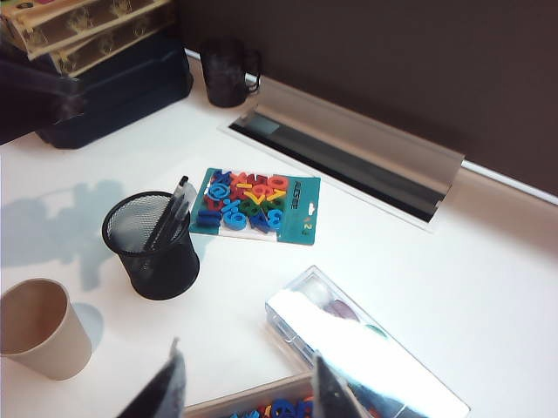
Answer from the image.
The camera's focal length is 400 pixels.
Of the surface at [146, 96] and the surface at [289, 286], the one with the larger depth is the surface at [146, 96].
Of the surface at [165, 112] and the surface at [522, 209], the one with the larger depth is the surface at [165, 112].
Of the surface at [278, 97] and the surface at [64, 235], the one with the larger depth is the surface at [278, 97].
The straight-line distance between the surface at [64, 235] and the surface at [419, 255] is 47 centimeters.
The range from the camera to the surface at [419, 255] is 52 centimeters.
